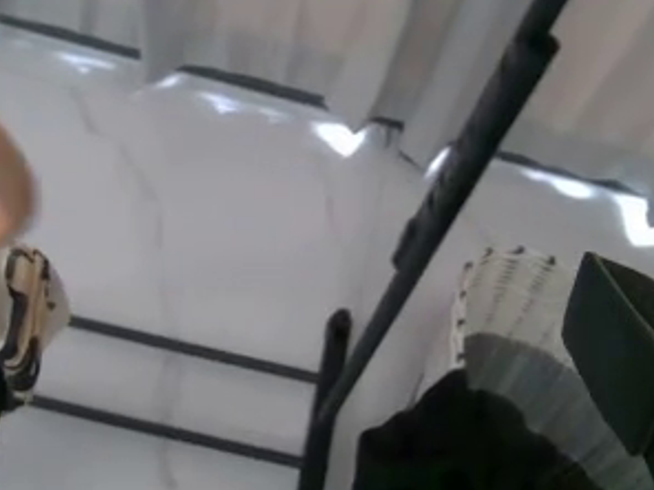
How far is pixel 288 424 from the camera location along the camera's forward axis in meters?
1.087

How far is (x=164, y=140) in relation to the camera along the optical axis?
1354mm

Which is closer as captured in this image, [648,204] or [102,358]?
[102,358]

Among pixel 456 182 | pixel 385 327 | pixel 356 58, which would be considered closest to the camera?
pixel 456 182

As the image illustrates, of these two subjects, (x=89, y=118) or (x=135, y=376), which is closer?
(x=135, y=376)

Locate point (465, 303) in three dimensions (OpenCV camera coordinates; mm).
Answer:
(147, 65, 797)

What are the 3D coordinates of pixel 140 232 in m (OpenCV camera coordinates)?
(-0.328, -0.021, 1.228)

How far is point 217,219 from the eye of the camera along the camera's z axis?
1.279 metres

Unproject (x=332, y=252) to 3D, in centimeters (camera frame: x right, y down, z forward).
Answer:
(0.6, 1.5, 129.3)

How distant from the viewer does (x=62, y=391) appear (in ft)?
3.391

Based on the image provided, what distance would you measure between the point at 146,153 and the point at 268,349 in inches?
17.89

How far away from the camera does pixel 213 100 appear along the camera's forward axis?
143.3cm

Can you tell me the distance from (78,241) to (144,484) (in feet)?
1.433

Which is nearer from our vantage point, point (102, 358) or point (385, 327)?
point (385, 327)

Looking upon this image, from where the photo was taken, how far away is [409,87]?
1.385 meters

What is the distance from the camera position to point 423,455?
58.6cm

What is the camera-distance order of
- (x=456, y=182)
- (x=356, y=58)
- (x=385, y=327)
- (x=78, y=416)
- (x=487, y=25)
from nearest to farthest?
1. (x=456, y=182)
2. (x=385, y=327)
3. (x=78, y=416)
4. (x=487, y=25)
5. (x=356, y=58)

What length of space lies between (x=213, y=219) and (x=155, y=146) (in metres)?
0.194

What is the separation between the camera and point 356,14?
1.337m

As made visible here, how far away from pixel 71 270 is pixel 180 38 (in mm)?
517

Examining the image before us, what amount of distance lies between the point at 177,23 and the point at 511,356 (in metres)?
0.879

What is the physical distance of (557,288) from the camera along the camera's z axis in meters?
0.816

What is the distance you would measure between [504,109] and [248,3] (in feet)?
3.029
